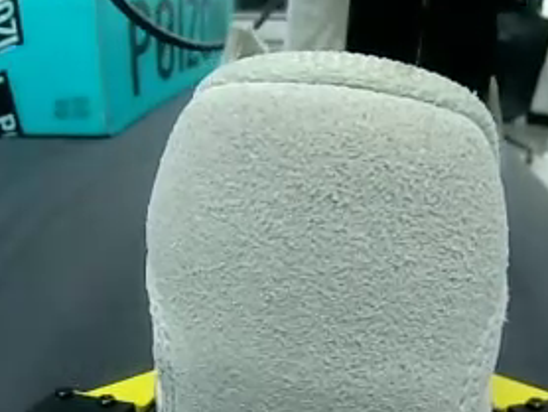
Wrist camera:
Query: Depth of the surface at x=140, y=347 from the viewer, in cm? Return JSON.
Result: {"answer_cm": 16.3}
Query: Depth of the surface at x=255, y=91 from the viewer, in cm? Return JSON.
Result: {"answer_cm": 6.3}
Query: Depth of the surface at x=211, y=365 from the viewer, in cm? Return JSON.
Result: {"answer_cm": 6.2}
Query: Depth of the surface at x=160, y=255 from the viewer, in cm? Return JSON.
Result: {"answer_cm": 6.6}
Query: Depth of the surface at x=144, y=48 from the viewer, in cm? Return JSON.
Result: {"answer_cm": 41.9}
